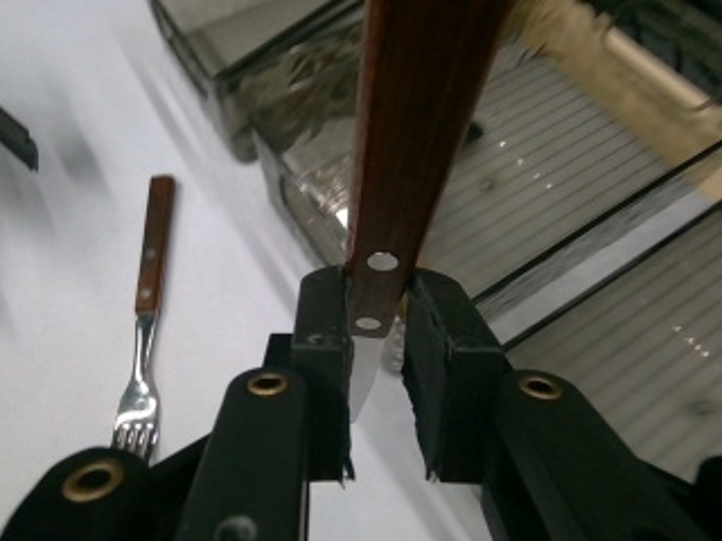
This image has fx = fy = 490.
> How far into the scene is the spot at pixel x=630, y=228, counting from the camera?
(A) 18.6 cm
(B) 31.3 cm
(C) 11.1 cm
B
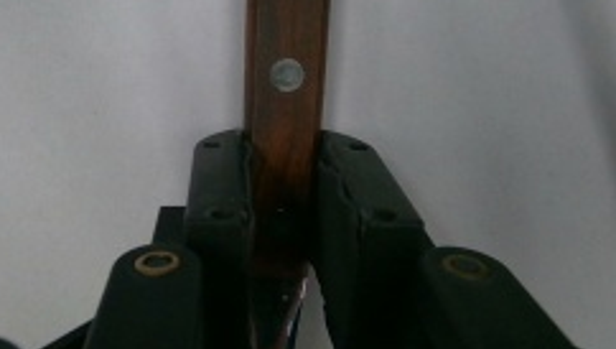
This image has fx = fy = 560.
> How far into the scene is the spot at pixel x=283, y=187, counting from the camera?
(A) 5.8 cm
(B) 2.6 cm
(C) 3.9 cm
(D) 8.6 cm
D
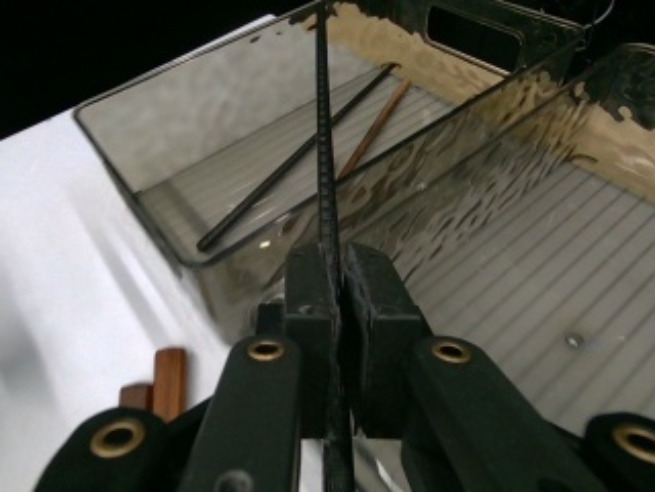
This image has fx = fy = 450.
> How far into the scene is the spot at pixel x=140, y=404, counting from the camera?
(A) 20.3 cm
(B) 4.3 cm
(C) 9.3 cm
A
